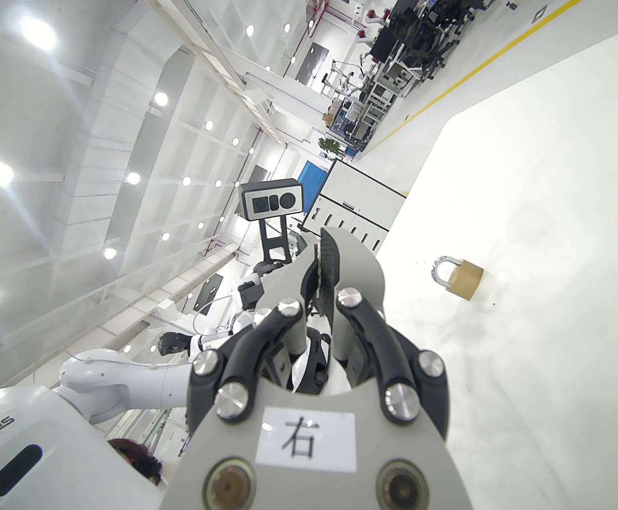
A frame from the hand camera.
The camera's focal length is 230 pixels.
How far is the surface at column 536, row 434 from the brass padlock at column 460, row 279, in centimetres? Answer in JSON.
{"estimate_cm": 15.9}
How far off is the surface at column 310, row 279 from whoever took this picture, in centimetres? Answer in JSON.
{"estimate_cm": 10.9}
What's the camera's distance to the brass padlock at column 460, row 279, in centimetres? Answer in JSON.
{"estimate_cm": 27.8}
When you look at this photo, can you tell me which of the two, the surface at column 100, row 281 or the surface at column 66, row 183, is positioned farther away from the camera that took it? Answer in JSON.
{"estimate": "surface at column 100, row 281"}
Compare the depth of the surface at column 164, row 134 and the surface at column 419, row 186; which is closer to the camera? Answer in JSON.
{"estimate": "surface at column 419, row 186"}
